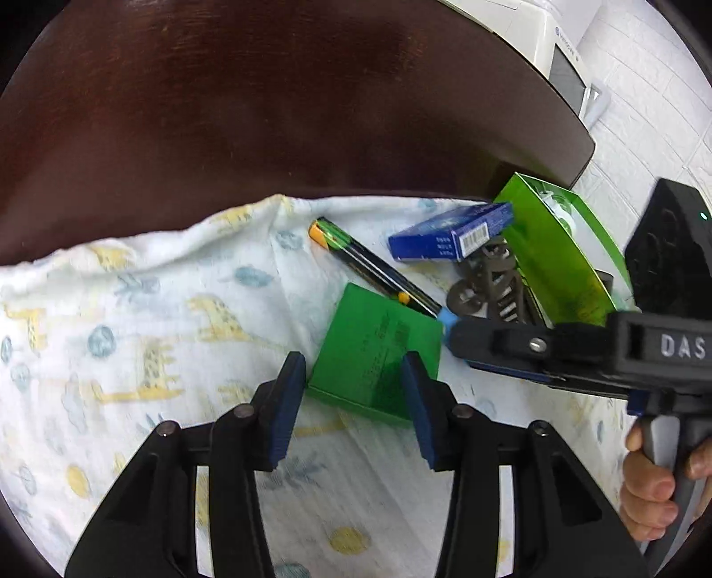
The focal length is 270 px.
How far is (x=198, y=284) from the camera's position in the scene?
0.134 m

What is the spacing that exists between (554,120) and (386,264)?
246mm

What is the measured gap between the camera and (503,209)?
18.8cm

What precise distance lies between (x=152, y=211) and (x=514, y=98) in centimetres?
26.4

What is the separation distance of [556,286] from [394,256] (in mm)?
166

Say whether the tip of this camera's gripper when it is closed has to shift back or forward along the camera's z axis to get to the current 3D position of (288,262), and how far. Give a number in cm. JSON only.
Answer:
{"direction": "forward", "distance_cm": 2.7}

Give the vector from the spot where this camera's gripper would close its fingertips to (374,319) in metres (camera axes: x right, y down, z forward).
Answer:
(0.009, -0.021, 0.003)

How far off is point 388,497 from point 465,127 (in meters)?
0.238

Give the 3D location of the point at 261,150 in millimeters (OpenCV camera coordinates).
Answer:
(-50, -74, 123)

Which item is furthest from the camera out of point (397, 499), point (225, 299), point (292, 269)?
point (292, 269)

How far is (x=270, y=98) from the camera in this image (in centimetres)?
10.1

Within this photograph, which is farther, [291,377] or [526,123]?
[526,123]

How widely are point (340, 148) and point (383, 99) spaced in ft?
0.128

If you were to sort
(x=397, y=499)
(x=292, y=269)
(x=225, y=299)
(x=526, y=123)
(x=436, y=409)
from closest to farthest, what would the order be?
(x=436, y=409) → (x=397, y=499) → (x=225, y=299) → (x=292, y=269) → (x=526, y=123)

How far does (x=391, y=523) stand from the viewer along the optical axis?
3.73 inches

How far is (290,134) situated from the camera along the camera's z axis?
124 mm

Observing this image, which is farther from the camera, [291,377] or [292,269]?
[292,269]

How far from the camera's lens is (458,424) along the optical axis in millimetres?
69

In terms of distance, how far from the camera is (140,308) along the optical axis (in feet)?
0.374

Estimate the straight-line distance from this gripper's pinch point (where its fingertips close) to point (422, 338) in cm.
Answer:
3.6

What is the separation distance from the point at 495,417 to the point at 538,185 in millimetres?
268

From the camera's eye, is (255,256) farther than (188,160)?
Yes

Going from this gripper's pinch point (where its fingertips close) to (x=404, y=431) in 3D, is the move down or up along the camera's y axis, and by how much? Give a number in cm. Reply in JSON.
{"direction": "down", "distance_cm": 3.8}

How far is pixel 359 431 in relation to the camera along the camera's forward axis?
0.393ft

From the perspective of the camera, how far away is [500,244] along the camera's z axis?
189mm

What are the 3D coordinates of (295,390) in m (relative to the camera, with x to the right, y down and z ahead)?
(-0.024, 0.039, 0.100)

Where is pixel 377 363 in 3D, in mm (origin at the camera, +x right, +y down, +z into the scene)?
(9, 33, 120)
